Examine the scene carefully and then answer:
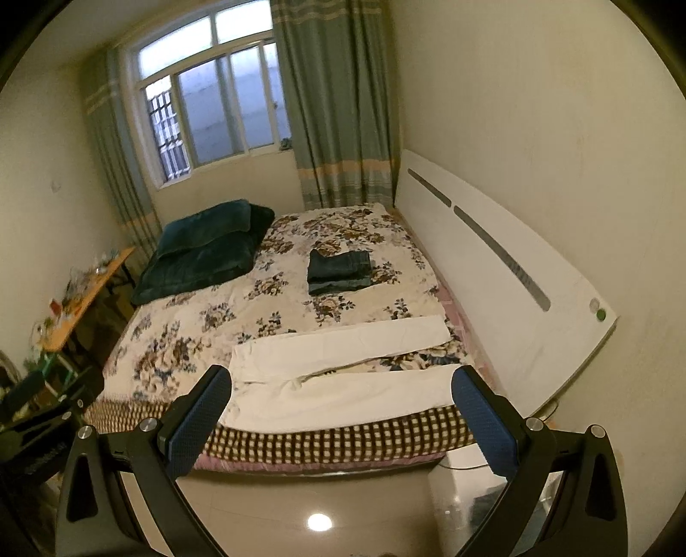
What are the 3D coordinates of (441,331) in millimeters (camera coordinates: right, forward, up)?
(394, 968, -157)

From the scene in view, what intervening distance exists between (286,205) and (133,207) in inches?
62.57

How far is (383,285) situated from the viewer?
4.057 feet

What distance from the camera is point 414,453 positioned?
2.159 ft

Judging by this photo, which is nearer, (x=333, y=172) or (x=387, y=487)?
(x=387, y=487)

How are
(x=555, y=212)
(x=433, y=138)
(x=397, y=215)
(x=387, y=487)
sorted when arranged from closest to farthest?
(x=555, y=212), (x=387, y=487), (x=433, y=138), (x=397, y=215)

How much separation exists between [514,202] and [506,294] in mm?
321

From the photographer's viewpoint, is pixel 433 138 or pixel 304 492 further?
pixel 433 138

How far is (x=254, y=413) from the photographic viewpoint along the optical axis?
778 millimetres

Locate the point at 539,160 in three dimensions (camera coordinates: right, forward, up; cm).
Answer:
(59.8, 54.5, 39.3)

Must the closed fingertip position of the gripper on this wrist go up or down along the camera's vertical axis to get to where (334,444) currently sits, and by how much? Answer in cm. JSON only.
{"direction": "down", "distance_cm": 41.3}

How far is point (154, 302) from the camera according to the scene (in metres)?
1.369

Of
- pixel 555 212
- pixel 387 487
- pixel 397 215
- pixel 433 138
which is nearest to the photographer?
pixel 555 212

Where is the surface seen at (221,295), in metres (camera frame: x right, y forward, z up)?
(-0.651, 1.328, -0.023)

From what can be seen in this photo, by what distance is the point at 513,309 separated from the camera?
0.744 meters

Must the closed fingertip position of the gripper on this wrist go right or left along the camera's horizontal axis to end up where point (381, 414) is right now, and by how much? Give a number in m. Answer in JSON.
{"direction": "right", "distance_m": 0.125}

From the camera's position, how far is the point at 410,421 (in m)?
0.712

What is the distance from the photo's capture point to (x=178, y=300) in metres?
1.347

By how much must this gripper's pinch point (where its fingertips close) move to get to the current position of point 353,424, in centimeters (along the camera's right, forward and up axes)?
(3.7, 60.0, -36.8)

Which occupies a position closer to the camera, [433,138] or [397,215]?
[433,138]

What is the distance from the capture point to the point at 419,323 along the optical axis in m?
1.018

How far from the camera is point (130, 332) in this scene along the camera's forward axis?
46.39 inches

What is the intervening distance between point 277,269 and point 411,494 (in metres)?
1.341

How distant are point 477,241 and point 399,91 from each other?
154.9cm

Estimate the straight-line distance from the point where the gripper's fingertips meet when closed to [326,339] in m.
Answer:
0.902

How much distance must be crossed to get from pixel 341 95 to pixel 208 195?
1.453 meters

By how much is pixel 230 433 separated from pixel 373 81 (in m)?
2.259
